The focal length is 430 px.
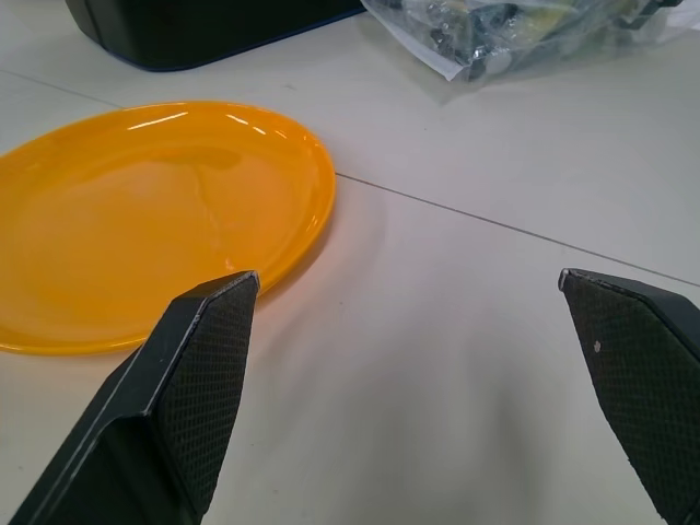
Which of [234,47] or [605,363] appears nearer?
[605,363]

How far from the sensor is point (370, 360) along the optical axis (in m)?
0.176

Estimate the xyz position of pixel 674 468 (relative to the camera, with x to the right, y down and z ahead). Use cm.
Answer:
(5.1, 3.2, 6.7)

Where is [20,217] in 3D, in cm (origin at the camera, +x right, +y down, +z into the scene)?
(-18.4, -2.6, 24.2)

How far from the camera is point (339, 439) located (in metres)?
0.152

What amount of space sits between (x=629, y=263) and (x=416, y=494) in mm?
161

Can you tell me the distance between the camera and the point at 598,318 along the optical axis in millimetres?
88

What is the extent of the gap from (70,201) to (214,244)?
0.105 m

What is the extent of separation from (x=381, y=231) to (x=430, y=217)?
0.031m

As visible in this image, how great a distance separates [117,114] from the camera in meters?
0.287

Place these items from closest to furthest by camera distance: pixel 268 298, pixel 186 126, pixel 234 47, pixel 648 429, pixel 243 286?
1. pixel 648 429
2. pixel 243 286
3. pixel 268 298
4. pixel 186 126
5. pixel 234 47

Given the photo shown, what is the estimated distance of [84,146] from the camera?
0.921ft

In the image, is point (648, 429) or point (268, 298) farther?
point (268, 298)

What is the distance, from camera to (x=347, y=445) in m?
0.150

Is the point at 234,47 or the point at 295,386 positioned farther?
the point at 234,47

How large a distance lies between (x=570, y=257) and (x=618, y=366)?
0.152m

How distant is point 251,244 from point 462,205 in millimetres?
122

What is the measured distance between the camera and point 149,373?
62 mm

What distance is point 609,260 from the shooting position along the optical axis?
216 millimetres

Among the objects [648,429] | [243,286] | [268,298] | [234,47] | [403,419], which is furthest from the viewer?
[234,47]

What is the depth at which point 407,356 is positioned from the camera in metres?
0.176

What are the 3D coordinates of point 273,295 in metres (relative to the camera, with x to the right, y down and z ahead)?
(-0.033, 0.016, 0.201)
